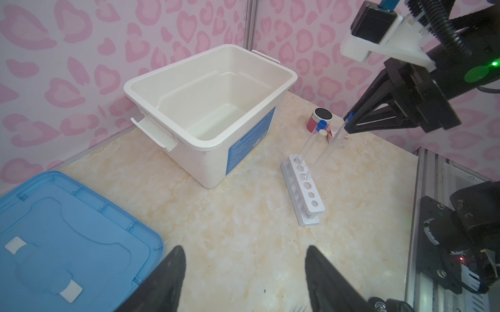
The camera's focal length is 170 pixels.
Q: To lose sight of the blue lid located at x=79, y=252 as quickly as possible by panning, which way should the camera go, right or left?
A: right
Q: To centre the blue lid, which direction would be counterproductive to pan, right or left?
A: right
